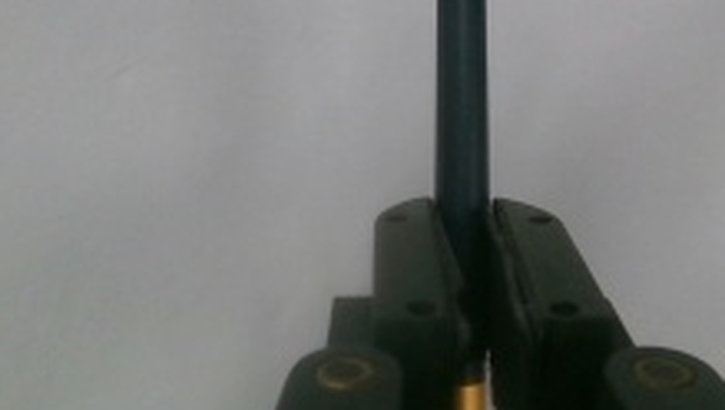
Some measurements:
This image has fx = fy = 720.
- the dark shaft located at (461,18) or the surface at (696,305) farther away: The surface at (696,305).
- measured depth of the surface at (422,398): 75 millimetres.
- camera proximity the surface at (643,97) vs the surface at (580,289): The surface at (580,289).
- the surface at (329,160) observed depth: 147 millimetres.
- the surface at (173,18) camera distance: 144 millimetres.
- measured distance the surface at (329,160) to the dark shaft located at (461,18): 65 millimetres.
